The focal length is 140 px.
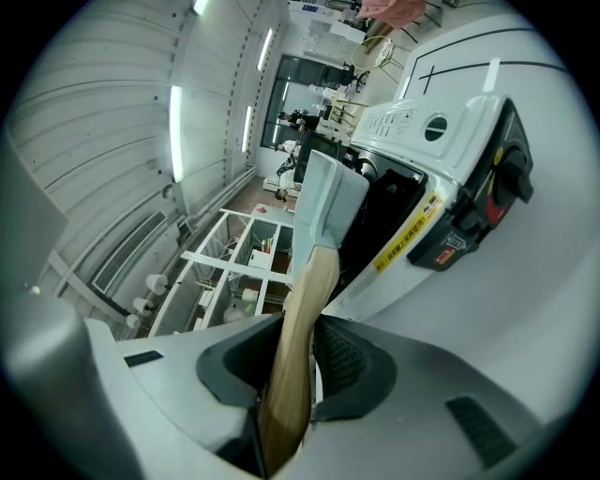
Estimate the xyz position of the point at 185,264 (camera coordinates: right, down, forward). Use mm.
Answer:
(-1821, 320, 1867)

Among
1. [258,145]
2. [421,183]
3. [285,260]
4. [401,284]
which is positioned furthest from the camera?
[258,145]

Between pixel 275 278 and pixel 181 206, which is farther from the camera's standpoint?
pixel 181 206

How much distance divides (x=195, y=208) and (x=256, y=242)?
1616mm

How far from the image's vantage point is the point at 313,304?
9.7 cm

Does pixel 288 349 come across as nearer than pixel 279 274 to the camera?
Yes

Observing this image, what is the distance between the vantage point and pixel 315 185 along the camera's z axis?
0.225 m

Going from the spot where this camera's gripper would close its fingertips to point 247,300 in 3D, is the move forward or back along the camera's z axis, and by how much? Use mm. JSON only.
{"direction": "forward", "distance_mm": 1206}

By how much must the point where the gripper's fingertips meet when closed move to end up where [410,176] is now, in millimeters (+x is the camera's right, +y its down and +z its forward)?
(96, -109, -14)

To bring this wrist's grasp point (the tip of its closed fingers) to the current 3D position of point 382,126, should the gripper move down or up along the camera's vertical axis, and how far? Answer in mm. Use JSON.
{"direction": "up", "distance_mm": 211}

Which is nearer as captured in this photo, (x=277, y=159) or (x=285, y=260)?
(x=285, y=260)

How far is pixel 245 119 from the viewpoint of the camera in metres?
2.723

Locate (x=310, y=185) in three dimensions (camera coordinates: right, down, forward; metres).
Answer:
(0.017, -0.100, 0.229)

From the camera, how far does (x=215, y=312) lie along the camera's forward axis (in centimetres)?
108.5

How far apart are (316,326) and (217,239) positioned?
7.105 feet

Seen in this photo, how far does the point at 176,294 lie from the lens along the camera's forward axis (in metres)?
1.058

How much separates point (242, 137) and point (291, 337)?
170.12 inches

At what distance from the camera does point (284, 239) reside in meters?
2.411

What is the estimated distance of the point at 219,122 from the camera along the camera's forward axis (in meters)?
2.258

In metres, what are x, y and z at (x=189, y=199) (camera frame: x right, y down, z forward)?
(-2.172, -0.890, 2.300)

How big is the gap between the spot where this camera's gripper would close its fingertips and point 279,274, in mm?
1467

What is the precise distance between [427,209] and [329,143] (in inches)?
55.34

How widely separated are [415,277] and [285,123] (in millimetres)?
5480

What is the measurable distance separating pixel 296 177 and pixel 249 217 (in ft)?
3.830

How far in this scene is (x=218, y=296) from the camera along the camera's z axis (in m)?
1.157

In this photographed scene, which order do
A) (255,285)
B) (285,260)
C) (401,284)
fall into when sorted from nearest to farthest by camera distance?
(401,284) < (255,285) < (285,260)

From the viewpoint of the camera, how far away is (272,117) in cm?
365.8
